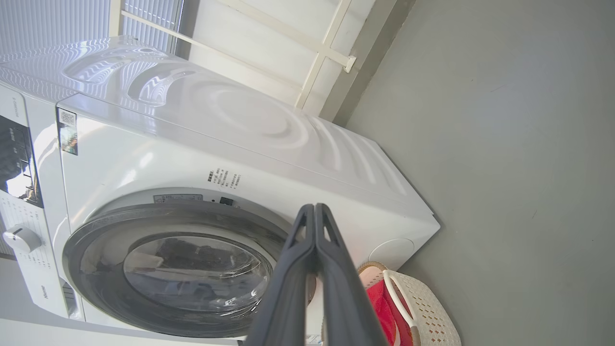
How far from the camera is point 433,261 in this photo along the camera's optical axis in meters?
0.48

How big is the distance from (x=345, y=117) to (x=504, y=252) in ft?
2.57

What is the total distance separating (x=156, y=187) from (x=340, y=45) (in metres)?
1.00

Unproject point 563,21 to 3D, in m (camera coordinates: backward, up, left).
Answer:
(-0.384, 0.267, -0.456)

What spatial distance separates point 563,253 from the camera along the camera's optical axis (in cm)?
31.0

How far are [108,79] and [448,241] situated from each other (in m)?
0.66

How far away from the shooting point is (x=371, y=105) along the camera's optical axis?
2.999 ft

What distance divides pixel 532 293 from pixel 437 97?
477 mm

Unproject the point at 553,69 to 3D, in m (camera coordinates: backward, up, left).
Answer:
(-0.384, 0.178, -0.428)

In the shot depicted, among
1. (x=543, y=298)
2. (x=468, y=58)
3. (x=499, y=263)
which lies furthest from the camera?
(x=468, y=58)

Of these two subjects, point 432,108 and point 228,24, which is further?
point 228,24

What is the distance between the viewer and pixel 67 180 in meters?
0.31

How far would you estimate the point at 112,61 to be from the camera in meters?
0.39

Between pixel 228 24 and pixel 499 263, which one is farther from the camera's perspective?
pixel 228 24

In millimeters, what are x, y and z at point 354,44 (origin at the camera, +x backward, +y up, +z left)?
(-1051, 575, -214)

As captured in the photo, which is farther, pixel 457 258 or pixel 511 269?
pixel 457 258

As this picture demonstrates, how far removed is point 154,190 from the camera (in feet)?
1.08

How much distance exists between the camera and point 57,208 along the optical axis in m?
0.33

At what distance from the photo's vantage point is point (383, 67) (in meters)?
0.91

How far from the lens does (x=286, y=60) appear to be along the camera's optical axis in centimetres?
102.0

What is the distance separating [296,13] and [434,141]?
0.75 metres

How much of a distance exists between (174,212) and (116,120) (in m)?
0.14

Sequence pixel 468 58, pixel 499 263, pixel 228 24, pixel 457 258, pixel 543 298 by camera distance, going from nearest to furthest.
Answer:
1. pixel 543 298
2. pixel 499 263
3. pixel 457 258
4. pixel 468 58
5. pixel 228 24
